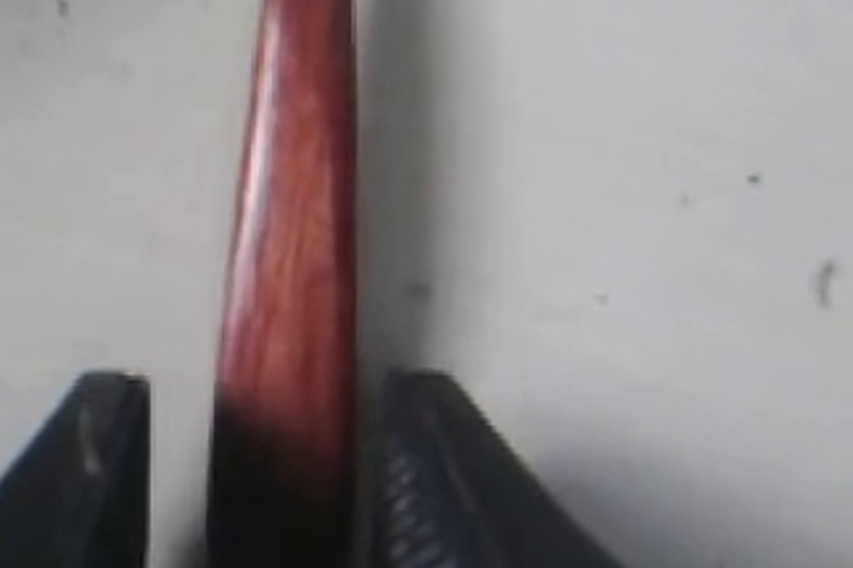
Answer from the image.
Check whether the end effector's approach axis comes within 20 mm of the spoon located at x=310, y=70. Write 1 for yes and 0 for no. 0
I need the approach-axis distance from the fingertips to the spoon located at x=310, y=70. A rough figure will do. The spoon located at x=310, y=70: 2 cm.
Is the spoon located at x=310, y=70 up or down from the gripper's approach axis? Shift up.
